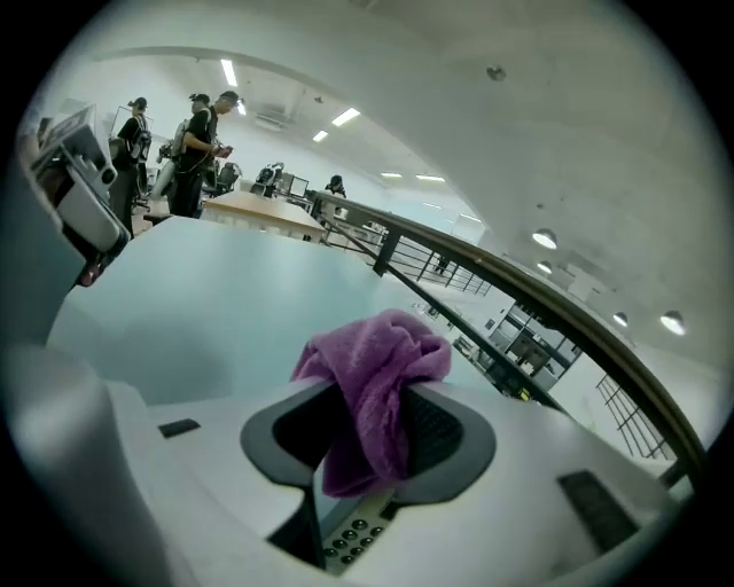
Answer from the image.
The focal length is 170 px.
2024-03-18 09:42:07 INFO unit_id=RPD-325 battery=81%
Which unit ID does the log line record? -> RPD-325
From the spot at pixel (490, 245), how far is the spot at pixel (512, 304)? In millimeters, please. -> 2517 millimeters
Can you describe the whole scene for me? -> In the foreground, dark-edged gripper fingers pinch a purple cloth above a smooth, pale blue-green surface. Behind it, a few people in dark clothes stand near a wooden-topped table on the left, while a dark railing runs down to the right past a lower area. The room is white, with ceiling lights glowing overhead.
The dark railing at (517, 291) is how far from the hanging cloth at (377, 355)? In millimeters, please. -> 515 millimeters
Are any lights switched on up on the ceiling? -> Yes, several are on.
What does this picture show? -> A fisheye view from a gripper holding a crumpled purple cloth over a pale surface, in a large white room with people and a railing in the background.
